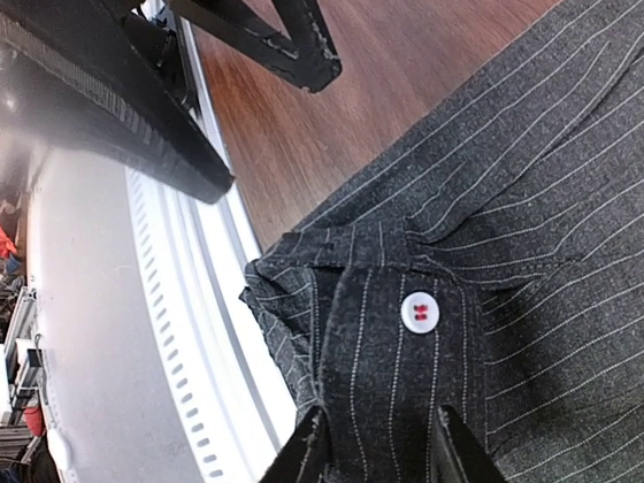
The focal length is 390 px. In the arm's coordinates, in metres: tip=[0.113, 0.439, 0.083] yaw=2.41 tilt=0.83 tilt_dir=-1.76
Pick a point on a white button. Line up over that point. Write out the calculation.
White button: at (420, 311)
Spot straight below the gripper: (379, 426)
Error right in the image ≈ 0.009 m
Error up in the image ≈ 0.031 m
Image right, in the arm's axes = (cos(yaw), sin(yaw)) = (cos(2.41), sin(2.41)) = (-0.744, 0.668)
Image up, in the arm's axes = (-sin(yaw), cos(yaw)) = (-0.668, -0.744)
Move = error right × image right + error up × image up = 0.009 × (-0.744, 0.668) + 0.031 × (-0.668, -0.744) = (-0.027, -0.017) m
Target = tip + move = (0.113, 0.439) + (-0.027, -0.017) = (0.086, 0.422) m
Length of the move = √((-0.027)² + (-0.017)²) = 0.032 m
Lined up already (within 0.02 m)? 0.032 ≥ 0.02, so no
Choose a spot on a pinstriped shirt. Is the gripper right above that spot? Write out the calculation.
Pinstriped shirt: at (558, 202)
Spot straight below the gripper: (379, 426)
Error right in the image ≈ 0.046 m
Error up in the image ≈ 0.068 m
Image right, in the arm's axes = (cos(yaw), sin(yaw)) = (cos(2.41), sin(2.41)) = (-0.744, 0.668)
Image up, in the arm's axes = (-sin(yaw), cos(yaw)) = (-0.668, -0.744)
Move = error right × image right + error up × image up = 0.046 × (-0.744, 0.668) + 0.068 × (-0.668, -0.744) = (-0.080, -0.020) m
Target = tip + move = (0.113, 0.439) + (-0.080, -0.020) = (0.033, 0.419) m
Length of the move = √((-0.080)² + (-0.020)²) = 0.082 m
Lined up (within 0.02 m)? 0.082 ≥ 0.02, so no
